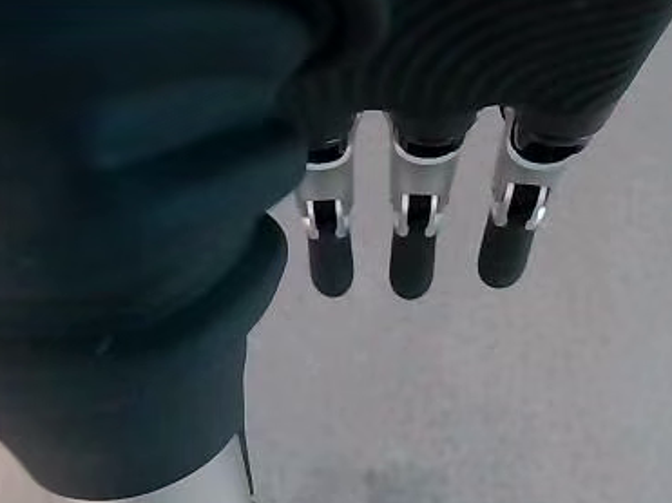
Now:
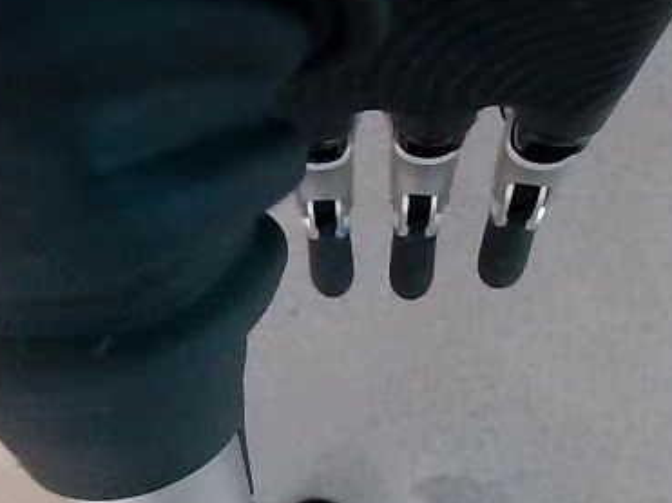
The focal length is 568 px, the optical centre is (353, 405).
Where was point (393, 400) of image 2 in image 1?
[351, 407]
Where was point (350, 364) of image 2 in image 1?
[305, 368]
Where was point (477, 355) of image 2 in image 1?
[437, 362]
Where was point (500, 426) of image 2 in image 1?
[460, 436]
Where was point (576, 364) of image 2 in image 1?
[536, 375]
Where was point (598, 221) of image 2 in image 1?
[559, 230]
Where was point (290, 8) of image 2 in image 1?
on the gripper
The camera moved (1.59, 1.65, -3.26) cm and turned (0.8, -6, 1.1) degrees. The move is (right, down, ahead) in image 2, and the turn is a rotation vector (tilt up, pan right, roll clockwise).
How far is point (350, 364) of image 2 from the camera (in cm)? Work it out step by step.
In image 1: (305, 368)
Lens distortion: small
Without the rotation = (305, 368) rotated by (-0.8, 6, -1.1) degrees = (364, 376)
Shift in x = 364 − 350 = 14 px
Pixels from centre = 364 − 353 = 11 px
Depth = (focal length × move right − pixels from centre × move ahead) / shift = (568 × 1.59 − 11 × (-3.26)) / 14 = (903.12 − (-35.86)) / 14 = 938.98 / 14 = 67.1 cm
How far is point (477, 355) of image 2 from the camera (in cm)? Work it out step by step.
In image 1: (437, 362)
Lens distortion: small
Without the rotation = (437, 362) rotated by (-0.8, 6, -1.1) degrees = (498, 367)
Shift in x = 498 − 477 = 21 px
Pixels from centre = 498 − 353 = 145 px
Depth = (focal length × move right − pixels from centre × move ahead) / shift = (568 × 1.59 − 145 × (-3.26)) / 21 = (903.12 − (-472.7)) / 21 = 1375.82 / 21 = 65.5 cm
